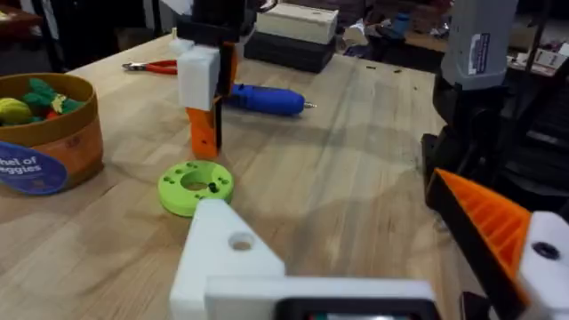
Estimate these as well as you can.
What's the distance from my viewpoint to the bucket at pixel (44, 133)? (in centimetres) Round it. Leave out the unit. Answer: 33
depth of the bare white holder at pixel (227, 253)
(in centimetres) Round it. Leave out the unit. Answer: 13
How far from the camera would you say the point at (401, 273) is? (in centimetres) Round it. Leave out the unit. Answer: 34
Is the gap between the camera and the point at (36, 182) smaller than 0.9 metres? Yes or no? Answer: yes
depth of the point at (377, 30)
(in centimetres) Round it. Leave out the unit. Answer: 167
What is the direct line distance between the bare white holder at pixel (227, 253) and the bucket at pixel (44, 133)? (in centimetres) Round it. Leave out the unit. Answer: 31
